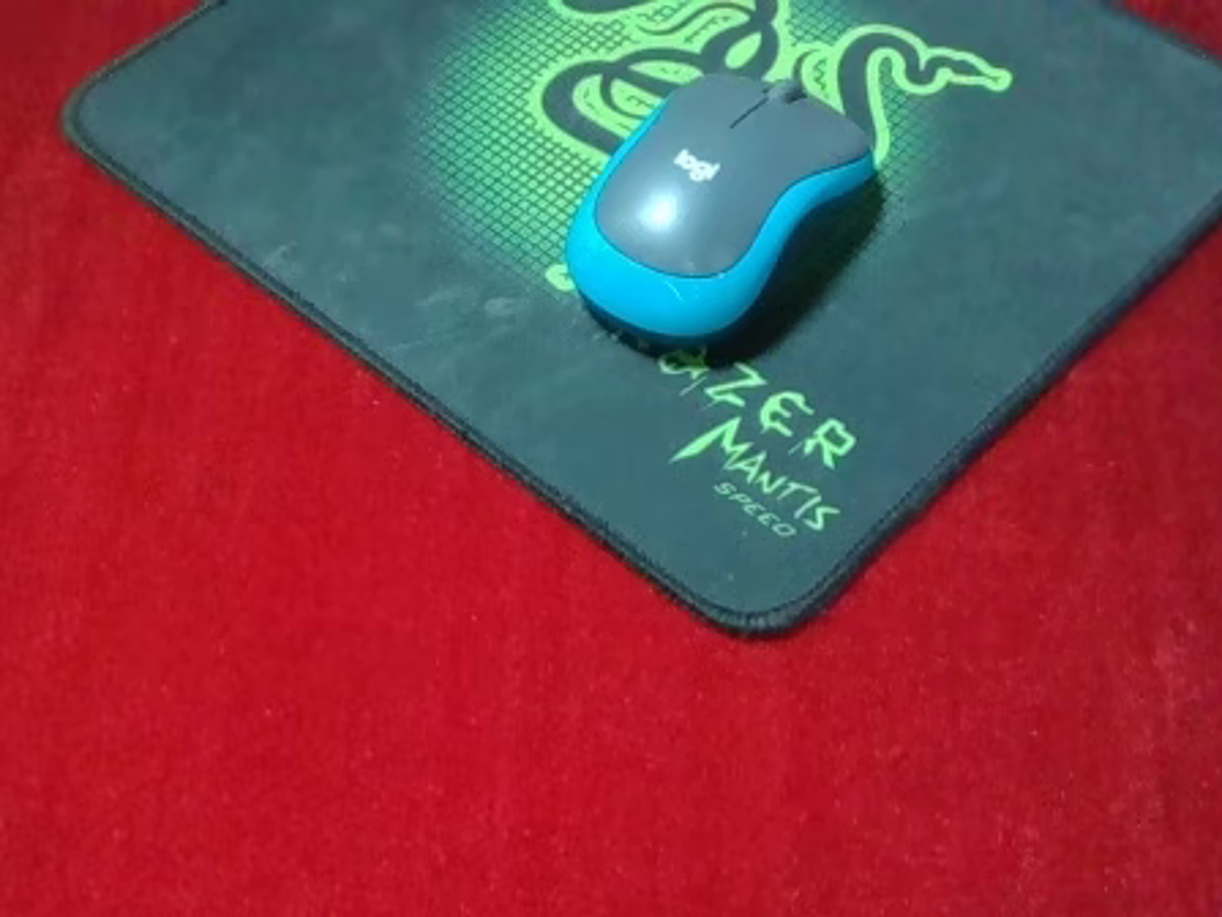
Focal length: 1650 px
Is the width of the mouse over 4.8 inches?

No.

Taking the mouse as the fixed target, in which direction, right or left, must the red cloth located at (298, 893) travel within the frame?

Right.

Which way does the red cloth located at (298, 893) have to go in the picture to reach the mouse? Up or down?

Up.

